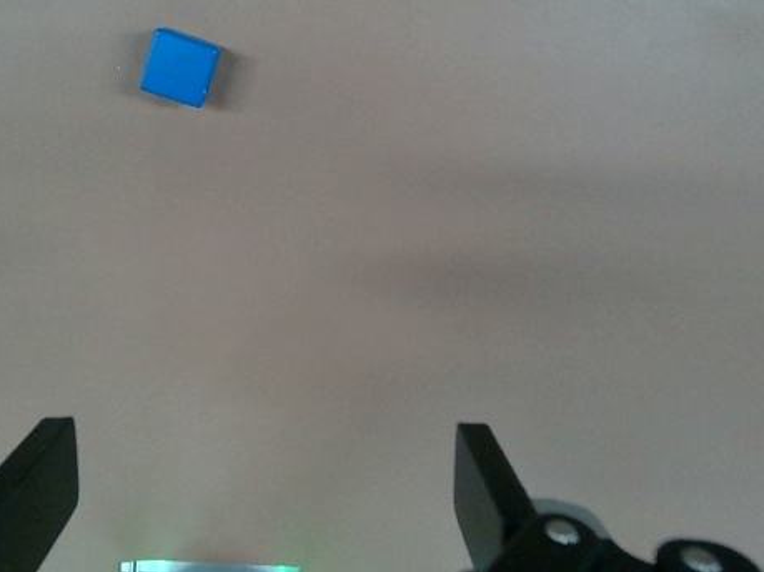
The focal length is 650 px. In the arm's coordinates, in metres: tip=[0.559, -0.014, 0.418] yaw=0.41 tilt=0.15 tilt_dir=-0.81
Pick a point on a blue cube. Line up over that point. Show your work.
Blue cube: pixel (180, 67)
Where the gripper would land: (272, 148)
Offset right in the picture ≈ -0.068 m
Offset up in the picture ≈ 0.074 m
Picture right, in the arm's axes = (cos(yaw), sin(yaw)) = (cos(0.41), sin(0.41)) = (0.917, 0.399)
Picture up, in the arm's axes = (-sin(yaw), cos(yaw)) = (-0.399, 0.917)
Move = offset right · picture right + offset up · picture up = -0.068 · (0.917, 0.399) + 0.074 · (-0.399, 0.917) = (-0.092, 0.041) m
Target = tip + move = (0.559, -0.014) + (-0.092, 0.041) = (0.467, 0.027) m
Length of the move = √((-0.092)² + 0.041²) = 0.101 m
Lined up before moving (within 0.02 m)? 0.101 ≥ 0.02, so no
